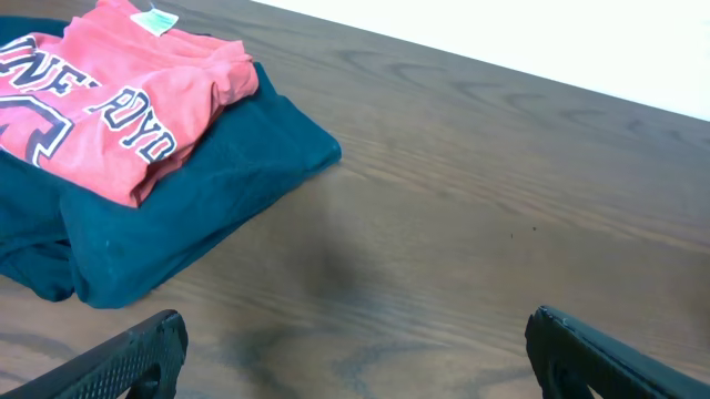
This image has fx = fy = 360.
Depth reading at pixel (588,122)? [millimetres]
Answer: 626
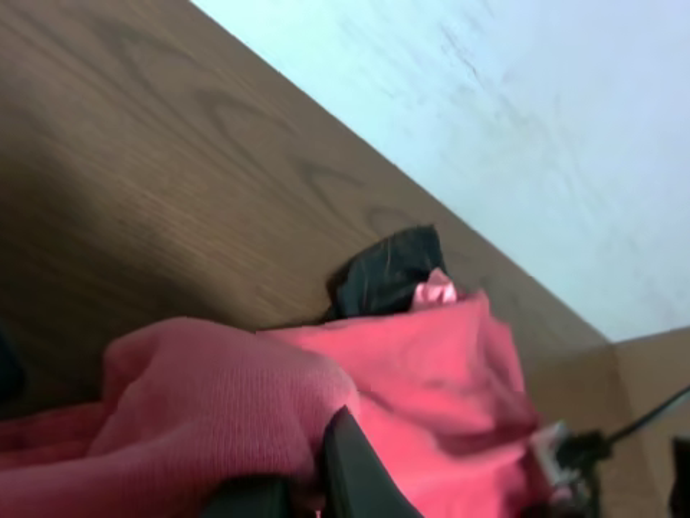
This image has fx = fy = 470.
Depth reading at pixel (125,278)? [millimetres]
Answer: 271
